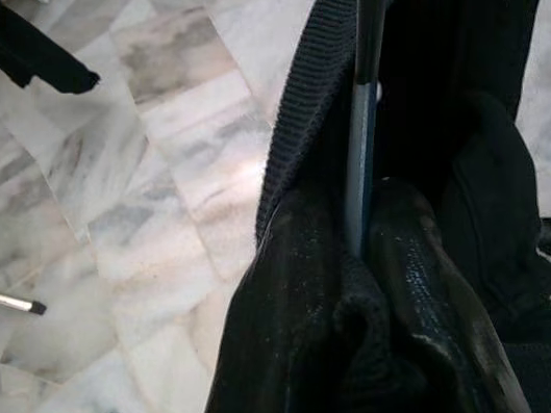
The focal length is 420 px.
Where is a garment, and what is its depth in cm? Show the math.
Pixel: (8, 41)
Edges: (1, 69), (36, 28)
Apparent size = √((36 − 1)² + (69 − 28)²) = 54 px
Physical size ≈ 12.5 cm
Depth = focal length × physical size ÷ apparent size = 420 × 12.5 ÷ 54 = 97.2 cm
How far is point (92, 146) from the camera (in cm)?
118.3
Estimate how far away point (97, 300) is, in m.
0.989
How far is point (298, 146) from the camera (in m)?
0.086
